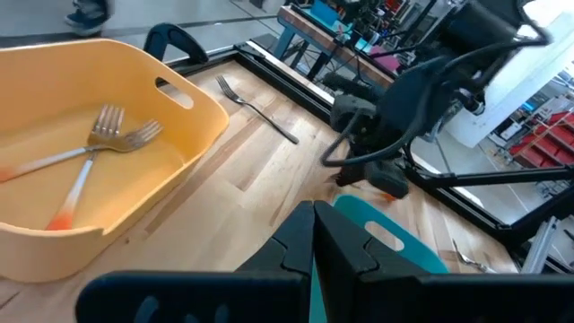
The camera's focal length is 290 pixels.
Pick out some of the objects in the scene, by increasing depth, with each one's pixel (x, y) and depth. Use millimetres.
- yellow plastic bin: [51, 96], 250 mm
- metal fork: [108, 124], 290 mm
- metal fork: [132, 141], 297 mm
- teal plastic bin: [358, 210], 309 mm
- metal fork: [226, 89], 504 mm

